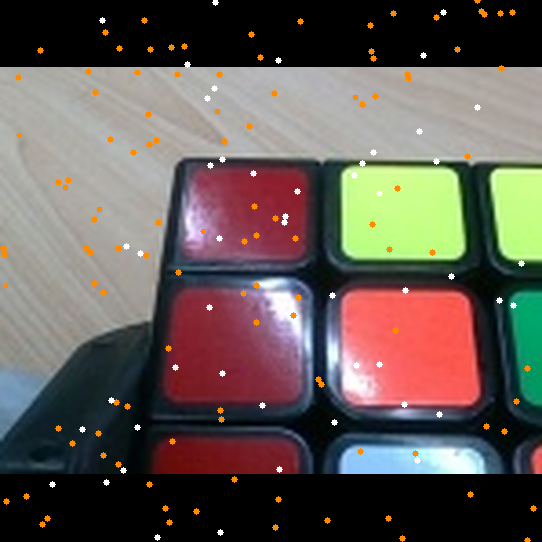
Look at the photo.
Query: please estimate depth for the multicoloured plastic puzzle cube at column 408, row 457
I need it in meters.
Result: approximately 0.069 meters
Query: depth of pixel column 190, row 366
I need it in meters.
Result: approximately 0.076 meters
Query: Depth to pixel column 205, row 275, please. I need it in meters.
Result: approximately 0.083 meters
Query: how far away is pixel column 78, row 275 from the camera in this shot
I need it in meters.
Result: approximately 0.250 meters
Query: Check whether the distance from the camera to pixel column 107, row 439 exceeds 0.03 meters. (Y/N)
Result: Y
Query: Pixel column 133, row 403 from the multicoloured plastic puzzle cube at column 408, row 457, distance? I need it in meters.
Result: approximately 0.026 meters
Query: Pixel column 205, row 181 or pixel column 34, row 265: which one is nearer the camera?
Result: pixel column 205, row 181
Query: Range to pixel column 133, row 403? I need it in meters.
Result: approximately 0.073 meters
